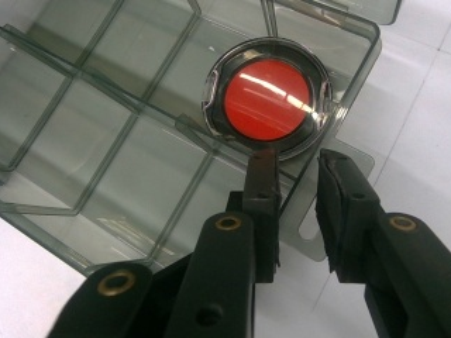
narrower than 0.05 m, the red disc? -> yes
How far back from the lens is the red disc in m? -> I'd say 0.138 m.
